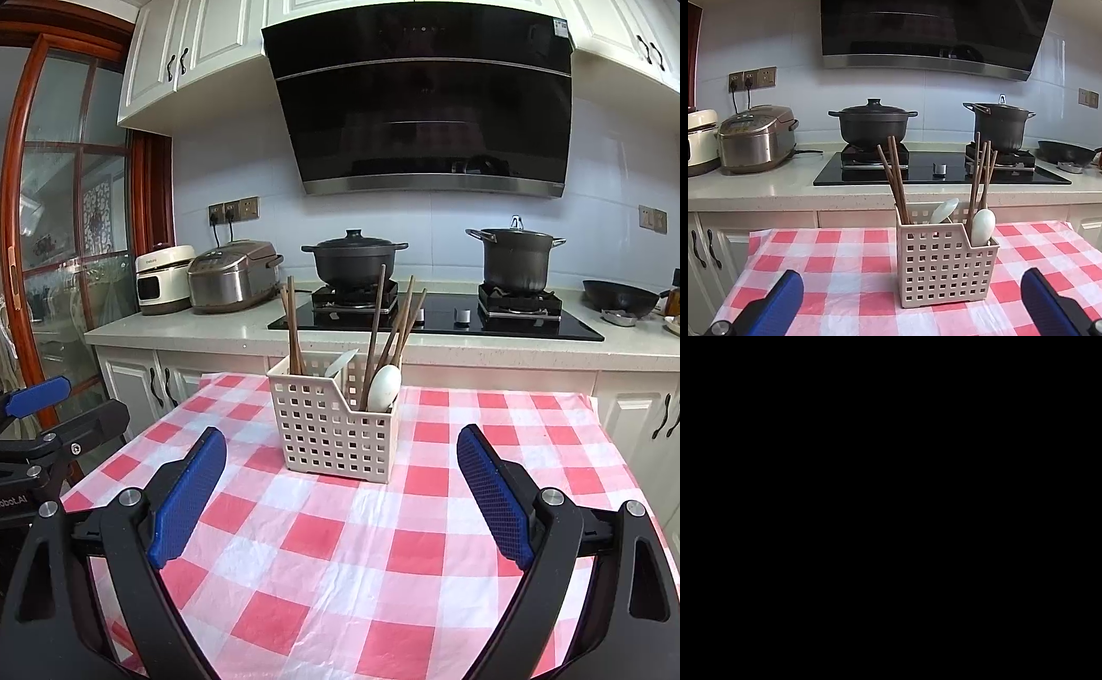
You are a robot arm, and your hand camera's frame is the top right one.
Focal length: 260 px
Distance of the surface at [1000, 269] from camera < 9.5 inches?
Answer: No.
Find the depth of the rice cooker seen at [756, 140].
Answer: 30.6 inches.
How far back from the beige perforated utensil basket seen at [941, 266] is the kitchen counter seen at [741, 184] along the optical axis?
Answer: 13.8 inches.
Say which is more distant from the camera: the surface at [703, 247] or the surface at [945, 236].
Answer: The surface at [703, 247].
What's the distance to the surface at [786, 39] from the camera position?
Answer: 41.1 inches.
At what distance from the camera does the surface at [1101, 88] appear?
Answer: 47.1 inches.
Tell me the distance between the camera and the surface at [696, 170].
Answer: 31.2 inches.
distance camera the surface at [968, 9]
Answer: 34.1 inches.
